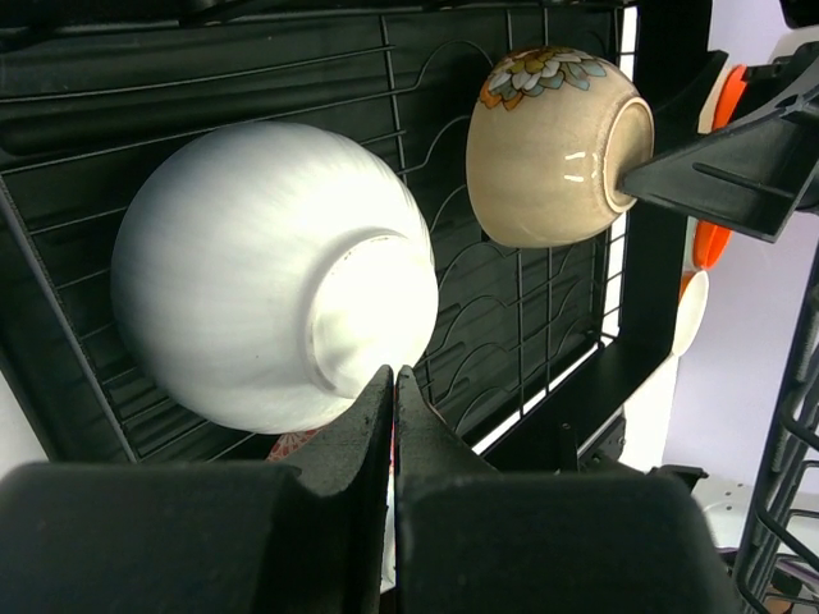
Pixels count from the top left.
> Is the tan bowl located at column 561, row 124's width bigger than 0.05m?
Options: No | Yes
Yes
> For the tan bowl located at column 561, row 124 and the white bowl located at column 274, row 269, which is farther from the camera?
Options: the white bowl | the tan bowl
the tan bowl
> Distance, the white bowl located at column 274, row 269 to the tan bowl located at column 561, row 124?
Options: 0.164m | 0.235m | 0.080m | 0.115m
0.164m
